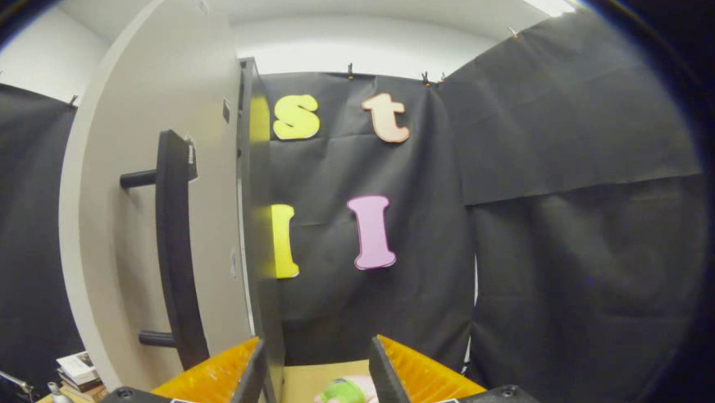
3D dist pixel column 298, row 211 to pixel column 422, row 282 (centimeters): 58.6
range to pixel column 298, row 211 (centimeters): 95.3
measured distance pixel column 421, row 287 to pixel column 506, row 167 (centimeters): 65.7
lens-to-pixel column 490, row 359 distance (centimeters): 91.2
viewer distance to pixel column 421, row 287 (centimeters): 98.5
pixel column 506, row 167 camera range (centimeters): 95.5
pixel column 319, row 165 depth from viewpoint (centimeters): 99.2
